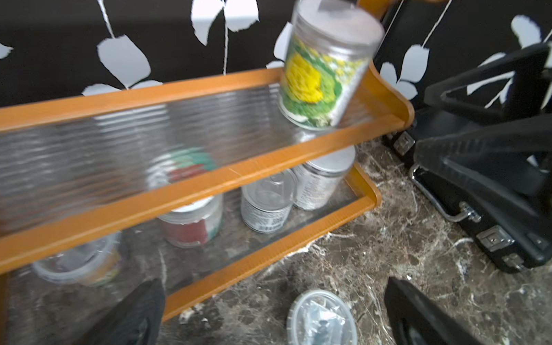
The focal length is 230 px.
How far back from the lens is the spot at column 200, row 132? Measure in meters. About 0.233m
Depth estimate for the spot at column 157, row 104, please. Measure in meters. About 0.243m
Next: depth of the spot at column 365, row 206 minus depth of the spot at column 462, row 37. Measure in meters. About -0.142m
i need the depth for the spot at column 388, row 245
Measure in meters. About 0.370m
